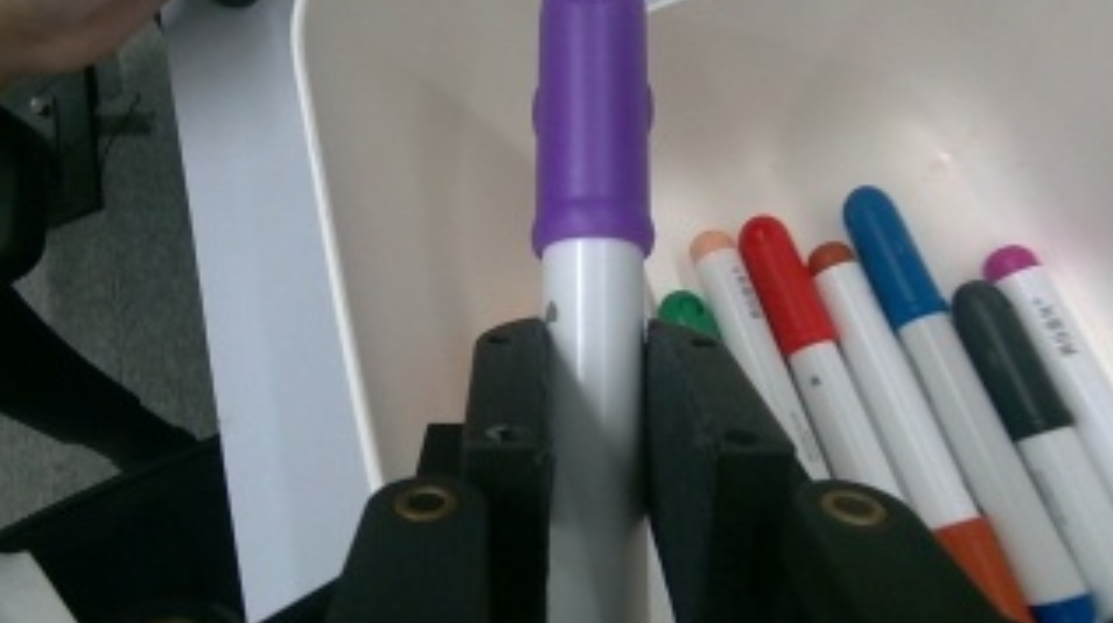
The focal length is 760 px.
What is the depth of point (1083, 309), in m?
0.219
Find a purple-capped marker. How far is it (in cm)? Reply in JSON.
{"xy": [589, 169], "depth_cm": 10.7}
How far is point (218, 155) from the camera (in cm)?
32.1
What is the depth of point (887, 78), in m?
0.236
